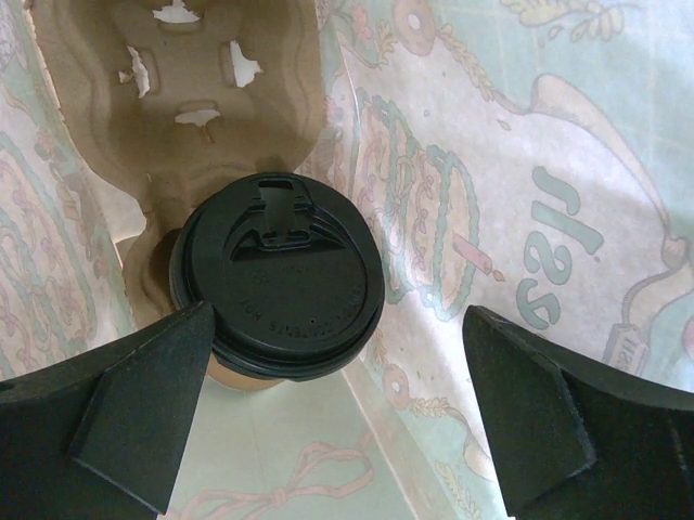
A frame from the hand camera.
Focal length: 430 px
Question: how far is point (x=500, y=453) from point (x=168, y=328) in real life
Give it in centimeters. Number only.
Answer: 9.4

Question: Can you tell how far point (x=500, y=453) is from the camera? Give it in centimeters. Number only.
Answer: 11.3

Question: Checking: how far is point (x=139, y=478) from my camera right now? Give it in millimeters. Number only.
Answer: 95

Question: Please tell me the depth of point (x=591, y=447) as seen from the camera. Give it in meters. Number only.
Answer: 0.072

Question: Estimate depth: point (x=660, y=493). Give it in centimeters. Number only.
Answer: 6.0

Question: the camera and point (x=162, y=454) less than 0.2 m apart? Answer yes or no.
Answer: yes

